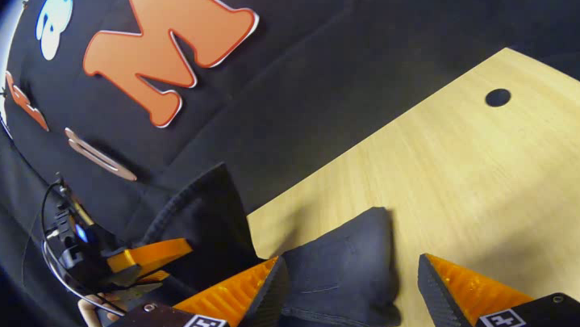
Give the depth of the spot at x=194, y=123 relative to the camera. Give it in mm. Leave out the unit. 569
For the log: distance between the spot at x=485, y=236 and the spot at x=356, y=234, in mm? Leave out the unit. 189
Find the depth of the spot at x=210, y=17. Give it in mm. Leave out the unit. 389
